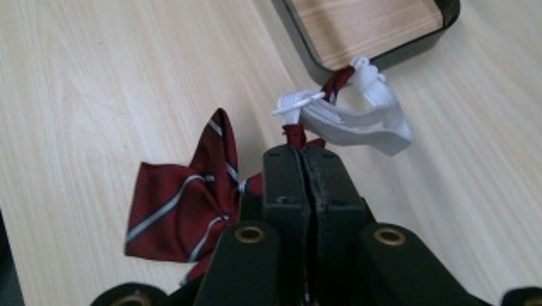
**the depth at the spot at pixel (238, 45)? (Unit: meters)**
approx. 0.262 meters

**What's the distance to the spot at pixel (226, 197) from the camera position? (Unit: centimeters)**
approx. 22.7 centimeters

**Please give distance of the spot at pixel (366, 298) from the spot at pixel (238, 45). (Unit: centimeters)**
approx. 22.2 centimeters

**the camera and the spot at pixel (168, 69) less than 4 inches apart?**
nope

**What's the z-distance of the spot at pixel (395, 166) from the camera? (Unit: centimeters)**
approx. 24.2 centimeters

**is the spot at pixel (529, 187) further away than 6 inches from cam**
yep

